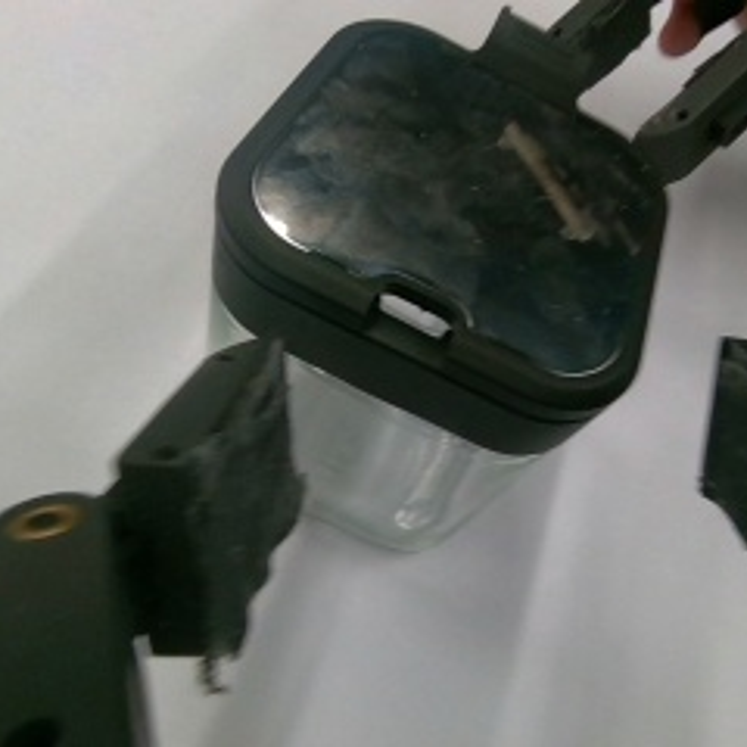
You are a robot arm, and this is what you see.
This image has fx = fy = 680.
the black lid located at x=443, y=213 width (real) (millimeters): 72
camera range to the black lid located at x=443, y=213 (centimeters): 11
